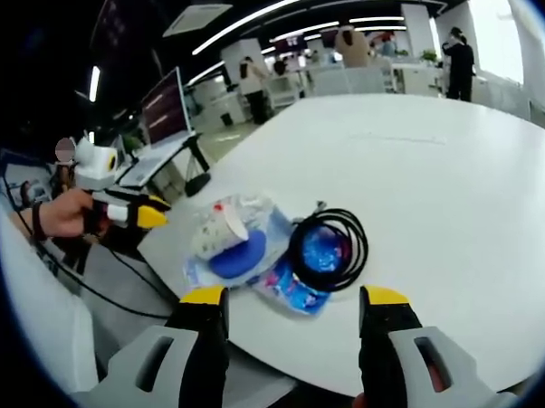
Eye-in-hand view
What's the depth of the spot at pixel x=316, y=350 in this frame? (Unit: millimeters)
About 167 mm
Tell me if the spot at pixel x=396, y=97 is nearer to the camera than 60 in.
Yes
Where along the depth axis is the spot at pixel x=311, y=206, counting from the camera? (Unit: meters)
About 0.345 m
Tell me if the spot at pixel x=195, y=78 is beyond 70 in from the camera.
Yes
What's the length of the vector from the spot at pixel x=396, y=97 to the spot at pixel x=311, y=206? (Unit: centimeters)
About 85.7 cm
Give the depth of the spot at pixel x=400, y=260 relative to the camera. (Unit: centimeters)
About 20.8 cm
